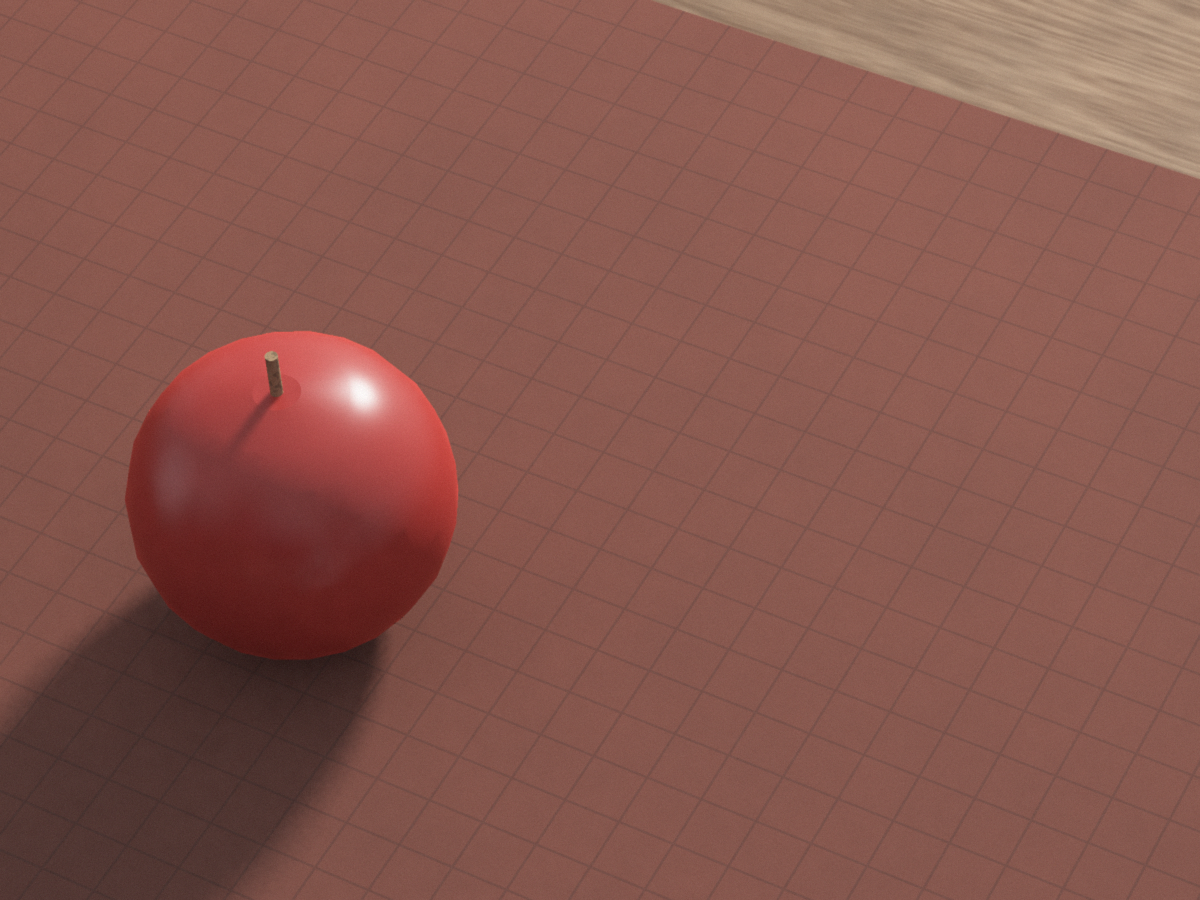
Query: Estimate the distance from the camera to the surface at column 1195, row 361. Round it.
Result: around 0.81 meters
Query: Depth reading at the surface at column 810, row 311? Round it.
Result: around 0.82 meters
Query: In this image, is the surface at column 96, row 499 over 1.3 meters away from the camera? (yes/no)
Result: no
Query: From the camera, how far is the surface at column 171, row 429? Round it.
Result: around 0.73 meters
